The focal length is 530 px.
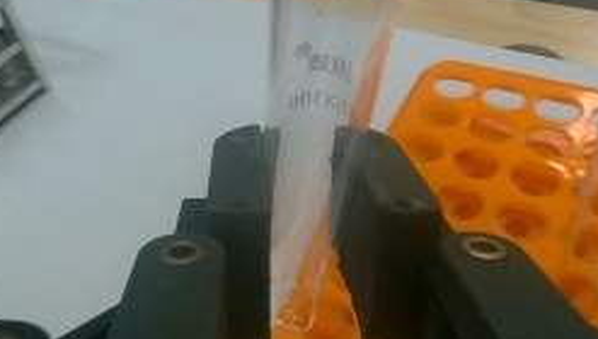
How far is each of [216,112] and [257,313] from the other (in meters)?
0.26

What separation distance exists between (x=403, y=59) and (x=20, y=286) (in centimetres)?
26.2

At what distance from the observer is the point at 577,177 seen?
20.8 centimetres

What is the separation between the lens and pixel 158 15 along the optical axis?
1.357ft

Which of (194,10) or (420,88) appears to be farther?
(194,10)

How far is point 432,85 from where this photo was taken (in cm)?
25.3

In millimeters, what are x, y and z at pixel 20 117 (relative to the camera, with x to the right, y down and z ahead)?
(-185, -35, 337)

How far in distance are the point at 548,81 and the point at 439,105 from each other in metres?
0.05

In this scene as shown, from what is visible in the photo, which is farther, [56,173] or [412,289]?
[56,173]

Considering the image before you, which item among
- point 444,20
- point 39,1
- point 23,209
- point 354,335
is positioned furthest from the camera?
point 39,1

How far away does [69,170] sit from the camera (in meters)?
0.30

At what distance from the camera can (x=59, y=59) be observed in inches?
14.93

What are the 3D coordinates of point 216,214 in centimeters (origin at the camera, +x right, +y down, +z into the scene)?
(-1.2, 0.7, 7.8)

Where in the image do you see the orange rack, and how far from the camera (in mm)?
(536,141), 226 mm

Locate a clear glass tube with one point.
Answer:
(330, 93)

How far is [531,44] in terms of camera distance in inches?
15.00

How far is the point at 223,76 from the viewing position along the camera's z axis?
0.35 m

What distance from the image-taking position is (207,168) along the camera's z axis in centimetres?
29.4

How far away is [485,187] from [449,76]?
0.237ft
